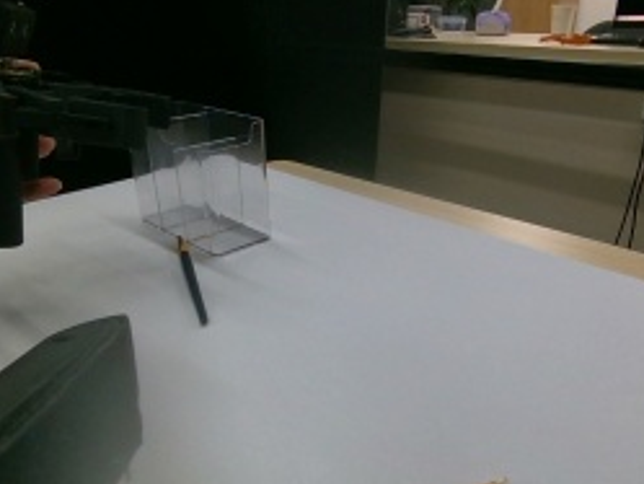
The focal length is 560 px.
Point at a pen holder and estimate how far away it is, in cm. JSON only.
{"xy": [197, 169], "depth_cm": 42.4}
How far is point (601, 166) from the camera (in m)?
1.472
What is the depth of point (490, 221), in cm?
56.8
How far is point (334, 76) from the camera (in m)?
1.301
